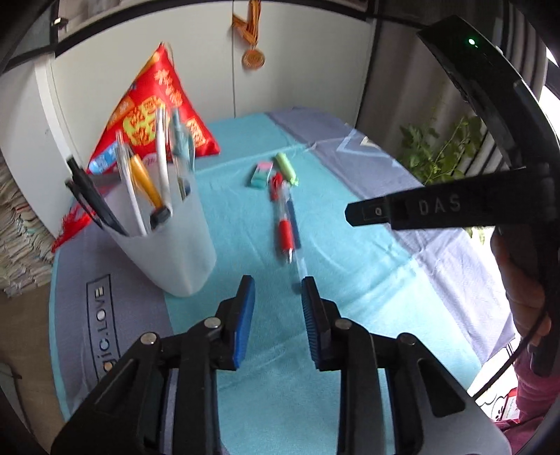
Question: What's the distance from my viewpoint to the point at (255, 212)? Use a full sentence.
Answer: The camera sees the point at (255, 212) at a depth of 9.5 inches.

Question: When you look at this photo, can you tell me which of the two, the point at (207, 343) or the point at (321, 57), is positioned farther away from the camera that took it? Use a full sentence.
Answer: Depth comparison of the point at (207, 343) and the point at (321, 57): the farther is the point at (321, 57).

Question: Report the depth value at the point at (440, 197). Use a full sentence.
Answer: From the viewpoint of this photo, the point at (440, 197) is 2.4 inches away.

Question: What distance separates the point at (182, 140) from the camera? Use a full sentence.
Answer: The distance between the lens and the point at (182, 140) is 4.3 inches.

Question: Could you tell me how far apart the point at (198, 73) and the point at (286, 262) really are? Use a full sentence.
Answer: Measured in 3D, the distance from the point at (198, 73) to the point at (286, 262) is 22.0 inches.

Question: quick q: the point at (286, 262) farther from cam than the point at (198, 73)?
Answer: No

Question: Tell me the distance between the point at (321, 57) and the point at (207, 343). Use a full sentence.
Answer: A string stretched from the point at (321, 57) to the point at (207, 343) would measure 31.1 inches.

